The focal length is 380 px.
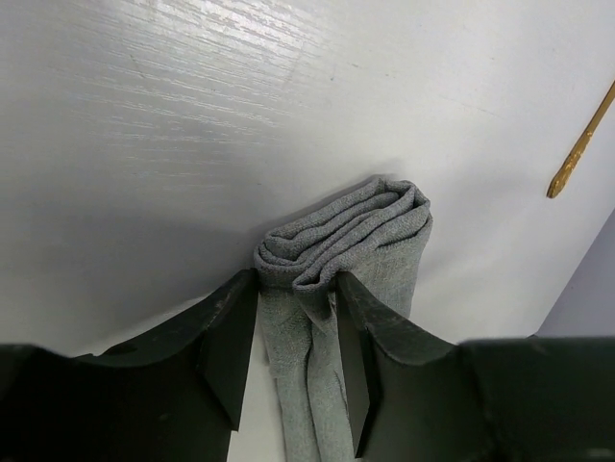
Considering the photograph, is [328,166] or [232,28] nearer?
[232,28]

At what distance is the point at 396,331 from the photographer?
85 mm

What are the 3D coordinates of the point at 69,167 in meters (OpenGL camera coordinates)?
(-0.063, 0.018, -0.097)

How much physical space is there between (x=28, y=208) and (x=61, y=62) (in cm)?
3.8

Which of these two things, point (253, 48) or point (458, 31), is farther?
point (458, 31)

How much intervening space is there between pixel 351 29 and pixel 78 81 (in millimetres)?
89

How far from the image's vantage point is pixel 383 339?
0.08 metres

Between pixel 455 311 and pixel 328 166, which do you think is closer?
pixel 328 166

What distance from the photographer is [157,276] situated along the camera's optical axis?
0.13 meters

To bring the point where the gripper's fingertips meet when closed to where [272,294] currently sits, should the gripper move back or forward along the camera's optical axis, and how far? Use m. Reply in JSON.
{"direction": "back", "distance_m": 0.036}

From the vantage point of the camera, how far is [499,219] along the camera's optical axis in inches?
11.90

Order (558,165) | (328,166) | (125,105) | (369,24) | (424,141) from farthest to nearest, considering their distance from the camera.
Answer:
1. (558,165)
2. (424,141)
3. (328,166)
4. (369,24)
5. (125,105)

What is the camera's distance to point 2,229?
0.09 meters

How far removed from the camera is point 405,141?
0.18 metres

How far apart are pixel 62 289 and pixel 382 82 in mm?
136

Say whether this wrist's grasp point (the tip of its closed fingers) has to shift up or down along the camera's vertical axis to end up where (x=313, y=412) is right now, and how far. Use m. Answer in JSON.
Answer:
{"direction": "down", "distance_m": 0.085}

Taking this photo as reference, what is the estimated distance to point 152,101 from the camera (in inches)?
4.03

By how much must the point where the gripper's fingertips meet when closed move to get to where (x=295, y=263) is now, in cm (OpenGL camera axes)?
(0.0, 0.6, 0.1)

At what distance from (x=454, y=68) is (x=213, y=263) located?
142 mm

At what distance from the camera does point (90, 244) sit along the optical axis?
0.11m

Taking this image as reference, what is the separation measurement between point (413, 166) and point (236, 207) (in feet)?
0.33

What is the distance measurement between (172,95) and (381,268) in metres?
0.11

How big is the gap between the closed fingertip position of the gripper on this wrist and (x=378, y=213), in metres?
0.05

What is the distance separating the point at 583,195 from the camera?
438 millimetres

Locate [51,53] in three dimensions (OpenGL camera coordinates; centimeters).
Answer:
(-5.9, 4.2, -8.5)

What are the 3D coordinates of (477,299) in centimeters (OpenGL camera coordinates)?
(16.2, -6.2, -36.4)

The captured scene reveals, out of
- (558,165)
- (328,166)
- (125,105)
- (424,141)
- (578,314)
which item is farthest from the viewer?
(578,314)
